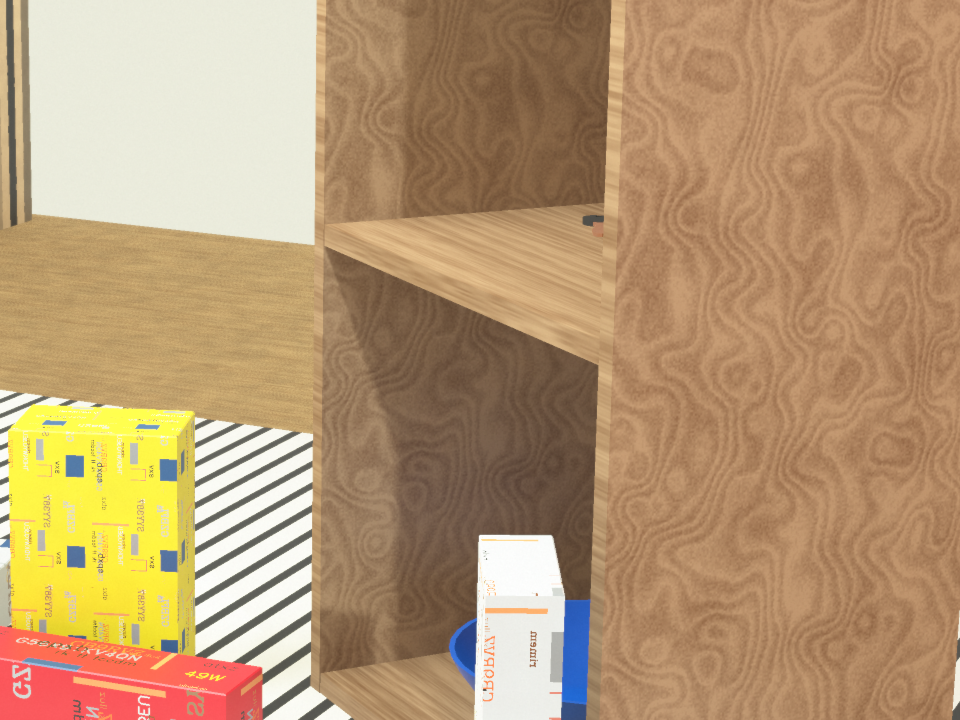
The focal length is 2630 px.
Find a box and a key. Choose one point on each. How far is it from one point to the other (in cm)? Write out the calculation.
Box: pixel (104, 525), depth ≈ 152.2 cm
Key: pixel (595, 223), depth ≈ 149.6 cm
Difference in the image plane ≈ 33.1 cm
Depth difference = 152.2 − 149.6 = 2.6 cm
Distance = √(difference in the image plane² + depth difference²) = √(33.1² + 2.6²) = 33.2 cm
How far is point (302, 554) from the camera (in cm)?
180.8
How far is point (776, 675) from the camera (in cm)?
131.0
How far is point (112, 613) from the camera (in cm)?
153.5
